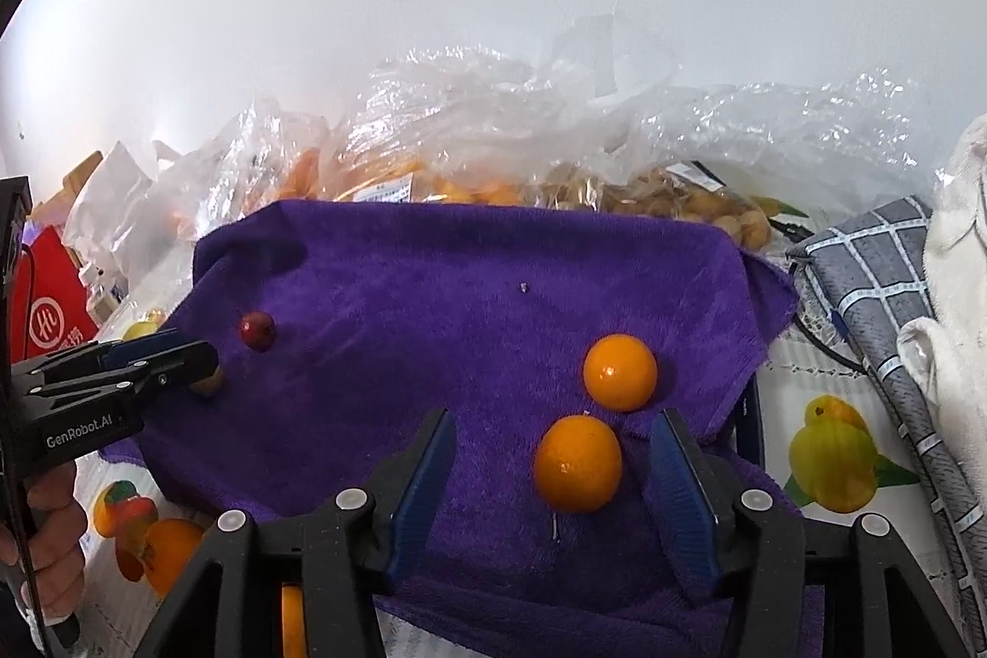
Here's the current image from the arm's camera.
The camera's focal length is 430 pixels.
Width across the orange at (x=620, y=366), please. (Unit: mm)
31
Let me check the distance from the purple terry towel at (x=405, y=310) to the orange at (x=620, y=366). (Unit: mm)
132
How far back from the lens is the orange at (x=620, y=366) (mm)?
167
